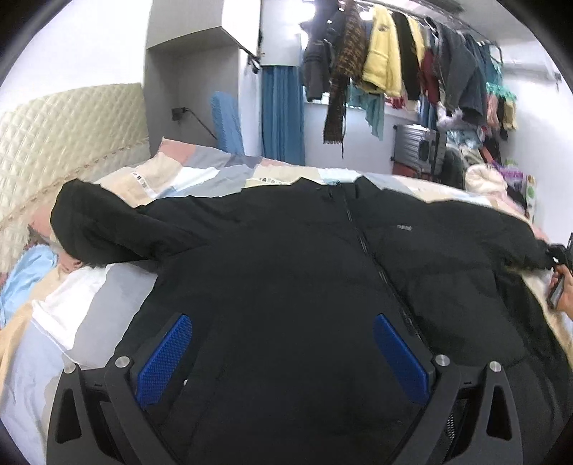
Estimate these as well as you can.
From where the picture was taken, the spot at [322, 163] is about 2.150 meters away.
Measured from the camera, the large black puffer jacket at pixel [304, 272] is 0.259 meters away.
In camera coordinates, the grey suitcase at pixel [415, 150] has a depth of 1.539 meters.
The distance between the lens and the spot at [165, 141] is 0.770 meters.
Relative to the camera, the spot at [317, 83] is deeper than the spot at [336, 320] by 1.029 meters.
